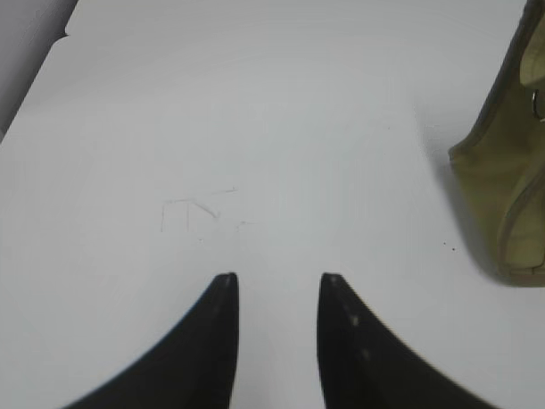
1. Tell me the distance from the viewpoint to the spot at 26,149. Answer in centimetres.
about 45.9 centimetres
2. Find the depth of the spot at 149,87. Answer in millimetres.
about 528 millimetres
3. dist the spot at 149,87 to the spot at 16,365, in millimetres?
about 335 millimetres
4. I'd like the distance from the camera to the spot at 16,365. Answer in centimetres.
about 31.3 centimetres
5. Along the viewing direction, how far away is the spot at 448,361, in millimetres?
about 312 millimetres
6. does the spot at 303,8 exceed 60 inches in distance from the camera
no
